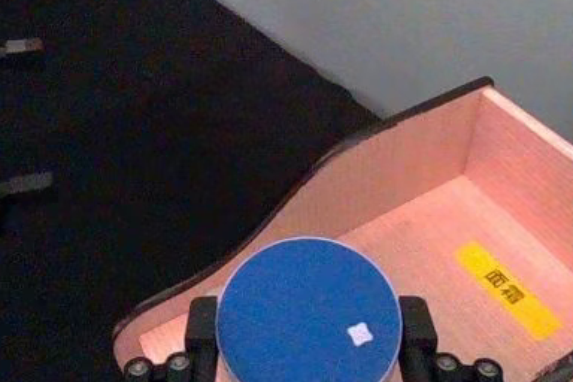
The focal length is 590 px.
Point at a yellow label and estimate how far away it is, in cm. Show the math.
Position in the image: (491, 275)
Edges: (464, 246), (550, 333)
Size in pixels = √((550 − 464)² + (333 − 246)²) = 122 px
Actual size ≈ 4.8 cm
Distance = focal length × actual size ÷ size in pixels = 590 × 4.8 ÷ 122 = 23.2 cm
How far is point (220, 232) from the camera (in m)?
0.383
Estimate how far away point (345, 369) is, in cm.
14.4
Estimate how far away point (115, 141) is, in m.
0.453
